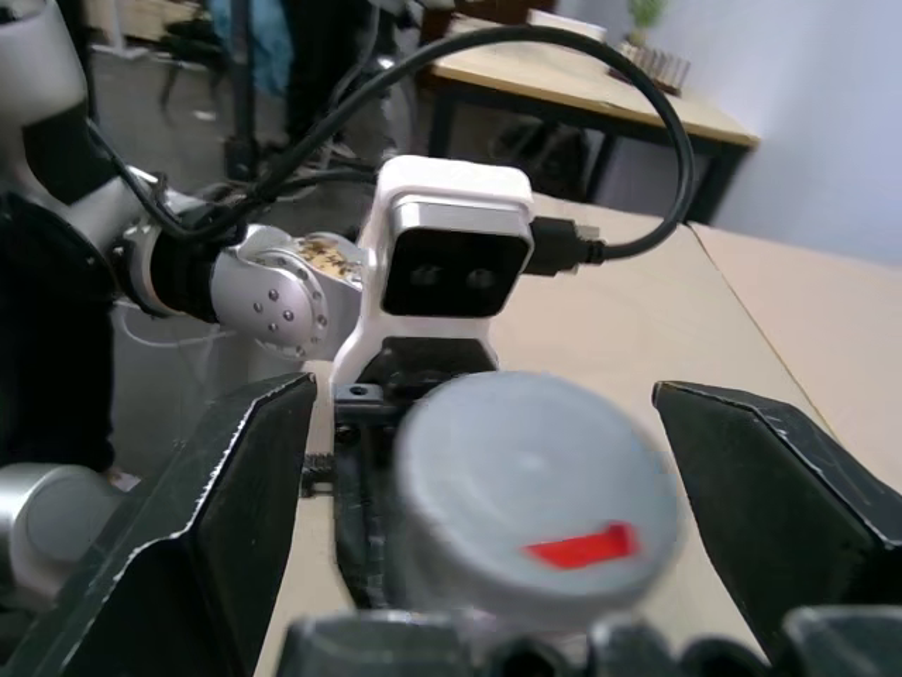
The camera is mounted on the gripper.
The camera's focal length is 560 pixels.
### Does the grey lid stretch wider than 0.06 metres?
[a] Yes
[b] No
b

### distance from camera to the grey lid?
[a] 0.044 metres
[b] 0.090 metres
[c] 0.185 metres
b

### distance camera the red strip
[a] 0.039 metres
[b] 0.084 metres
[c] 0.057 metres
b

